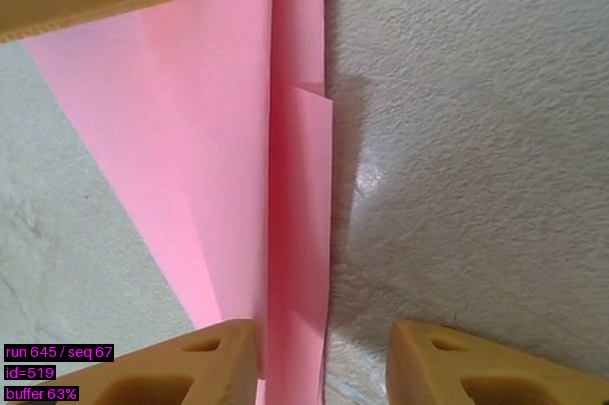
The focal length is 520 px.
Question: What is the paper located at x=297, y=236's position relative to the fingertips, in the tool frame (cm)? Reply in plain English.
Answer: To get to the paper located at x=297, y=236: 0.6 cm to the left, 1.6 cm up and 1.0 cm forward.

